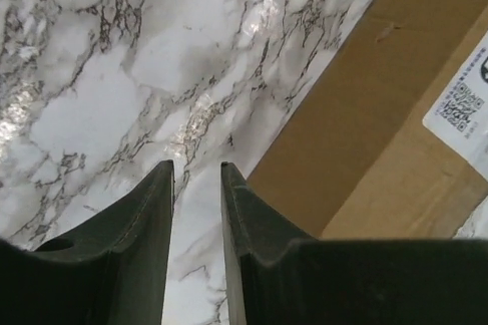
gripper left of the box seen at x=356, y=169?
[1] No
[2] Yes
[2]

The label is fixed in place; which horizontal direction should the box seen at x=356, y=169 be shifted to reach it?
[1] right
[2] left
[1]

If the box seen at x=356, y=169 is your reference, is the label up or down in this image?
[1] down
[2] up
[2]

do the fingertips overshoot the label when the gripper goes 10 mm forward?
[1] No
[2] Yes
[1]

